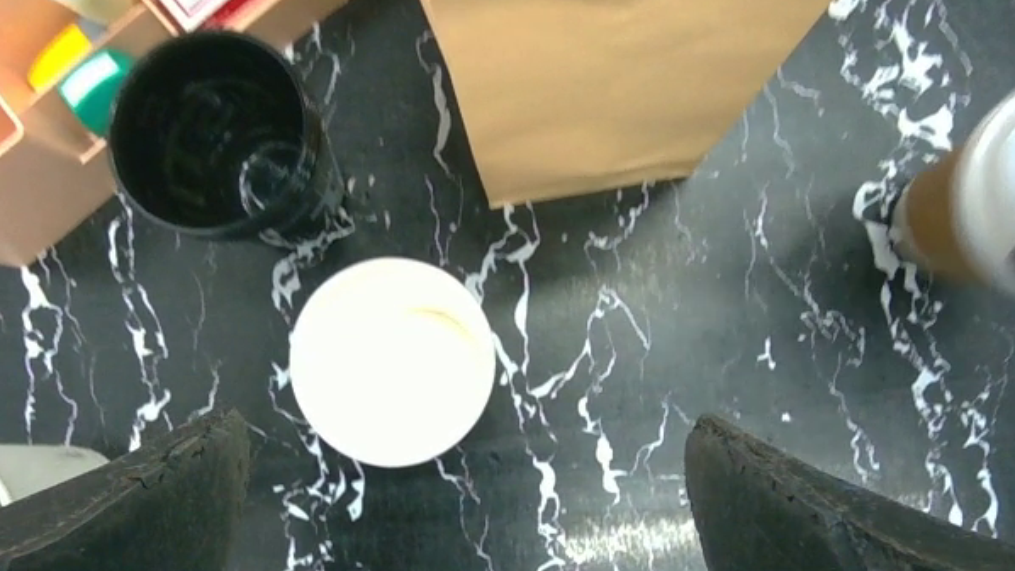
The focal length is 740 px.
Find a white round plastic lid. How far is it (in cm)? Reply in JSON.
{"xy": [391, 339], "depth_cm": 38.3}
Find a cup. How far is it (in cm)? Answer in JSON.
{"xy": [221, 157], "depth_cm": 38.0}
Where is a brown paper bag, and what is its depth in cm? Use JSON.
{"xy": [616, 29], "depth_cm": 21.3}
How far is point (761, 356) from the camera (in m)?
0.390
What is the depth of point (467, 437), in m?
0.401
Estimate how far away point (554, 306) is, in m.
0.401
